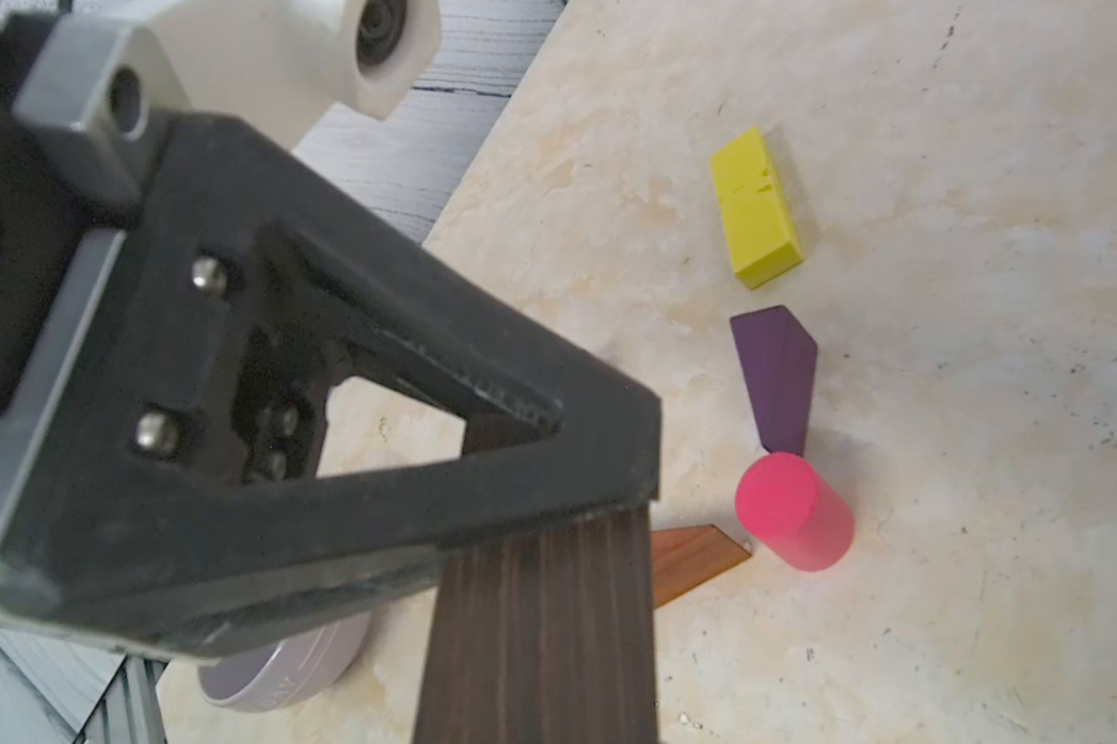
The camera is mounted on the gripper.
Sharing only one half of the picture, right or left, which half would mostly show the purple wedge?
right
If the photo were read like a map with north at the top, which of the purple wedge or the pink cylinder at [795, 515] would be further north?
the purple wedge
